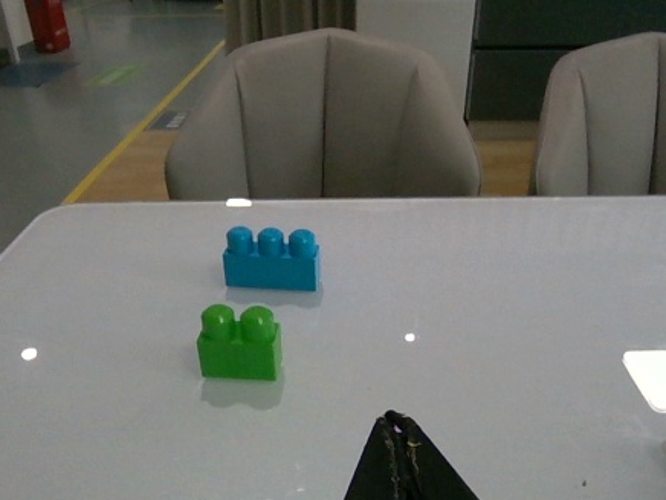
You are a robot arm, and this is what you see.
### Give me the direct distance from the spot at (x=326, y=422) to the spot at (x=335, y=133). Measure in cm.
65.9 cm

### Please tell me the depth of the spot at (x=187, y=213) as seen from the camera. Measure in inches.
31.7 in

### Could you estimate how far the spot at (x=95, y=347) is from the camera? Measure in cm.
55.0 cm

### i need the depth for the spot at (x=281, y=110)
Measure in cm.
101.7 cm

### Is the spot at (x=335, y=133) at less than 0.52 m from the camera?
nope

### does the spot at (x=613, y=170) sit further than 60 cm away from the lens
yep

